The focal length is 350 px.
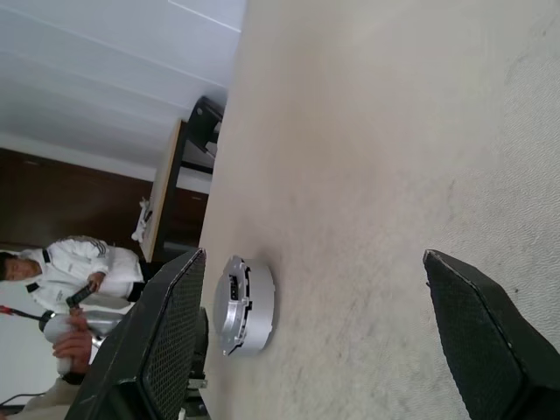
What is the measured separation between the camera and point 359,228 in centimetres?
23.1

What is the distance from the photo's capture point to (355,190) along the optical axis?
244mm

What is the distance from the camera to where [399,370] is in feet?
0.58

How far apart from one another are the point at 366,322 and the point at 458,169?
102 mm

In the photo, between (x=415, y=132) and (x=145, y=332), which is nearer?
(x=145, y=332)

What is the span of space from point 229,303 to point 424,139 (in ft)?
0.74

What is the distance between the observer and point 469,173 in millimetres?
164

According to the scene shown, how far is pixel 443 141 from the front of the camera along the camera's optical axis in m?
0.18

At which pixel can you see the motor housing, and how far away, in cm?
[242, 303], 31.9 cm

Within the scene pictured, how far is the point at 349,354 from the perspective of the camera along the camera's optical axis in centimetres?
21.4

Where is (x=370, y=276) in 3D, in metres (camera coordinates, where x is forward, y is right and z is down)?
(0.212, 0.057, 0.041)

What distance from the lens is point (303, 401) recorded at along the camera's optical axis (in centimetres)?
24.9

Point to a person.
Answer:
[74,290]

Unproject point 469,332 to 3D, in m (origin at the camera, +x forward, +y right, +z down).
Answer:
(0.079, 0.044, 0.029)

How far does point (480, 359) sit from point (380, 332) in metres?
0.13

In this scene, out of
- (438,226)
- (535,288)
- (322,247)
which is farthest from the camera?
(322,247)

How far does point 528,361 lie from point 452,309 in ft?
0.08

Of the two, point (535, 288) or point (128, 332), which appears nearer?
point (128, 332)

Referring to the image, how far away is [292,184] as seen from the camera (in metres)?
0.34
